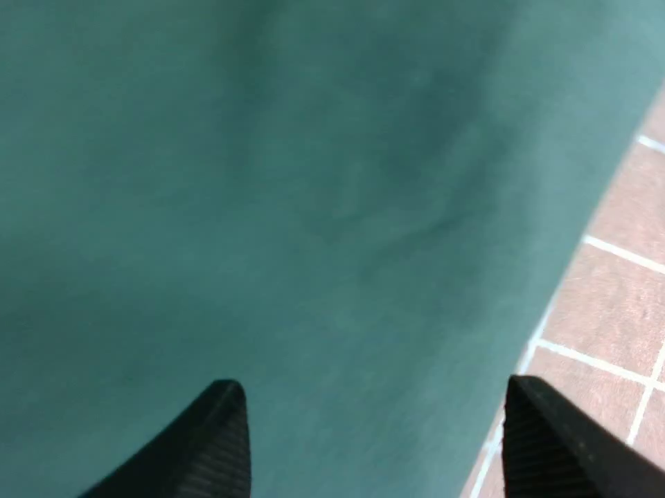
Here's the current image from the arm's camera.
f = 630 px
**Tell me the distance between the camera and pixel x=537, y=387.
[1] 0.180 metres [2] 0.106 metres [3] 0.305 metres**
2

**Depth estimate for pixel x=328, y=151, please.
[1] 0.997 metres [2] 0.454 metres [3] 0.206 metres**
3

**Quick one: depth of pixel x=436, y=253?
[1] 0.145 metres [2] 0.213 metres**
2

**Report the depth value at pixel x=21, y=326.
[1] 0.113 metres [2] 0.199 metres [3] 0.351 metres [4] 0.618 metres**
2

**How far off is pixel x=606, y=51 from whoever took this picture?
[1] 0.488 metres [2] 0.211 metres [3] 0.321 metres [4] 0.743 metres**
2

**What's the range from the camera to pixel x=378, y=80?
[1] 0.206 metres [2] 0.125 metres**
1

**What distance is there between pixel x=328, y=151 and pixel x=436, y=253?
[1] 0.050 metres [2] 0.023 metres**
1

